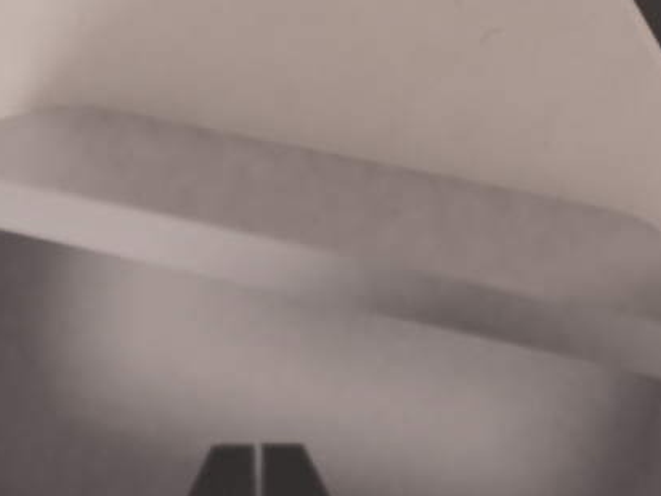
Is the bin at pixel <148, 366> right of the gripper or left of it? Answer: That's left.
Give the up/down error between the gripper's forward axis and the point at <568, 485>, measured in the wrist camera view. Answer: The point at <568, 485> is 1.3 inches down.
How far apart are the fingertips and the point at <581, 161>? Answer: 3.0 inches, roughly.
